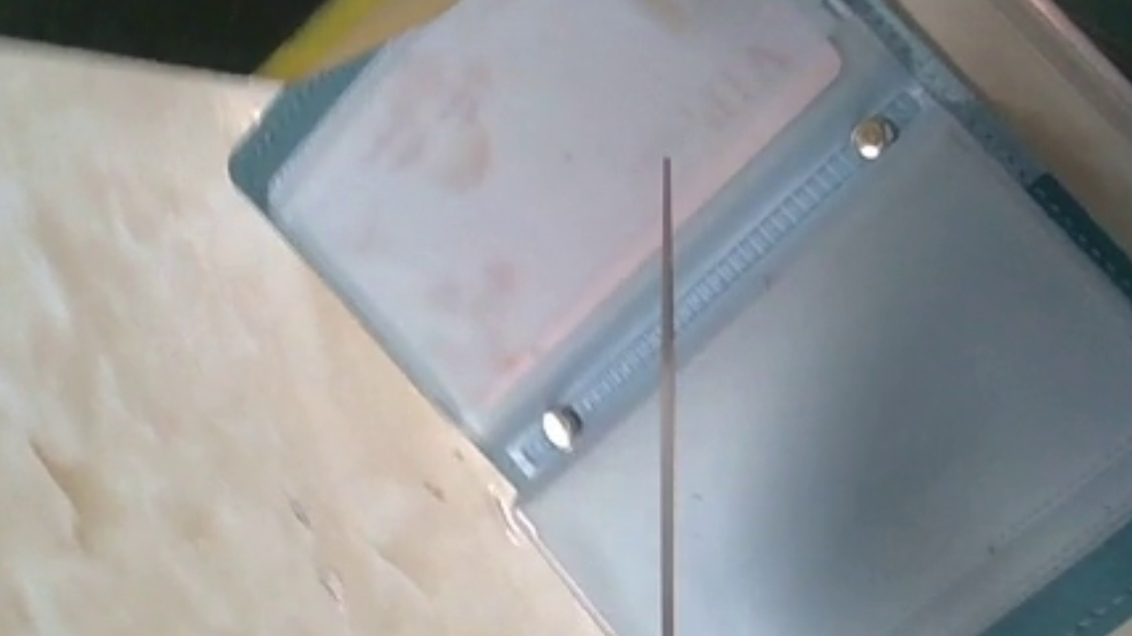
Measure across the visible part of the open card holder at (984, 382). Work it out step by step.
Real size ≈ 10.0 cm
Edge pixels: (517, 507), (971, 92)
Apparent size = √((971 − 517)² + (507 − 92)²) = 615 px
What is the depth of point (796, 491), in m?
0.159
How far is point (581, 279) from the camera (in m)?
0.174
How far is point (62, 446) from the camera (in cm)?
21.4
